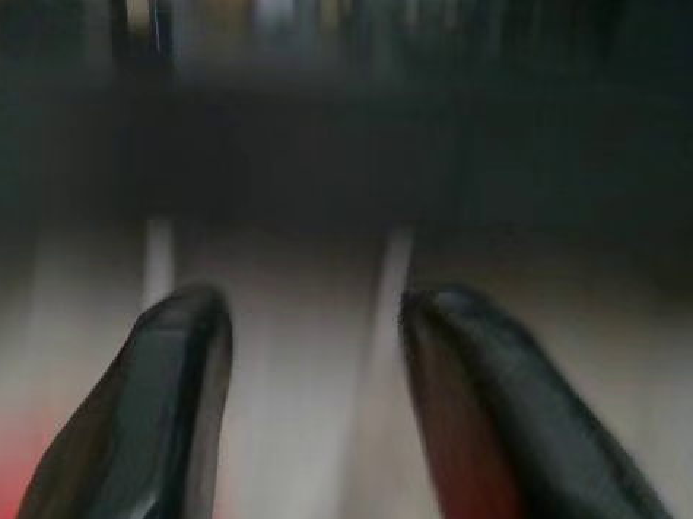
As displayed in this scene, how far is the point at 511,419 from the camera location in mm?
62

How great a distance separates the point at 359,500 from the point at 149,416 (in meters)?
0.794

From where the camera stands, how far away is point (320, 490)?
79.1 cm

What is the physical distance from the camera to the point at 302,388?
0.915 meters

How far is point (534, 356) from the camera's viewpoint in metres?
0.070

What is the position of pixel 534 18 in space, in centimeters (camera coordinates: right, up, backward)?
(22.0, 28.4, -72.6)

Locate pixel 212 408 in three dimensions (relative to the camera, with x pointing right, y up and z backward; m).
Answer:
(-0.017, -0.019, -0.072)

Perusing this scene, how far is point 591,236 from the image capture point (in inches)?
32.81

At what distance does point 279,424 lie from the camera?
33.88 inches

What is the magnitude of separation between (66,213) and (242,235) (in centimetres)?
23.6

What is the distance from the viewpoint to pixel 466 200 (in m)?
0.787

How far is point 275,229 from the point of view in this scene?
2.602 feet

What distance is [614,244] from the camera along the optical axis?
2.772 feet

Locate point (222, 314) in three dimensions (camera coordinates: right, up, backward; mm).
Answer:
(-17, -8, -81)
